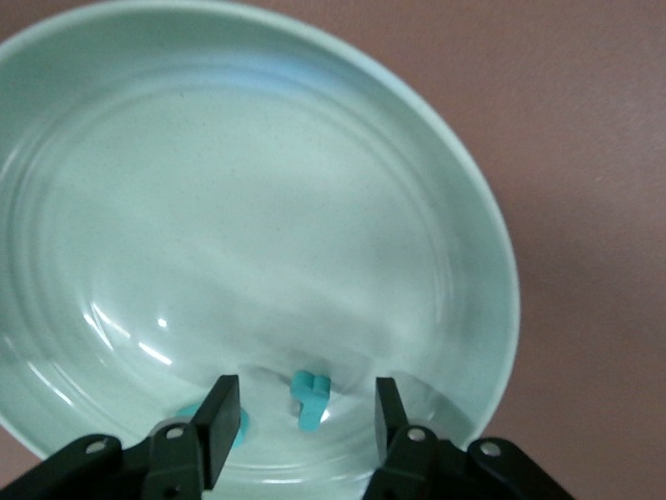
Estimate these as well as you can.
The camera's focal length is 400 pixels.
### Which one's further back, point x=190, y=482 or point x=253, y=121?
point x=253, y=121

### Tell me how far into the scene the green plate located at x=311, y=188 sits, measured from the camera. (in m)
0.134 m

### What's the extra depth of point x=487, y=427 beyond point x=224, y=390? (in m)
0.028 m

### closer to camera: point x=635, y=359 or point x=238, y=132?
point x=238, y=132

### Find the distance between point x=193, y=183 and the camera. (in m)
0.137 m

